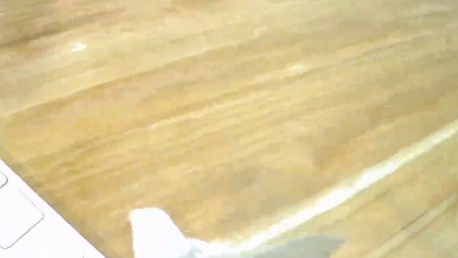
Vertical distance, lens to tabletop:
12.2 cm
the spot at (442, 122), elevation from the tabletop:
0.0 cm
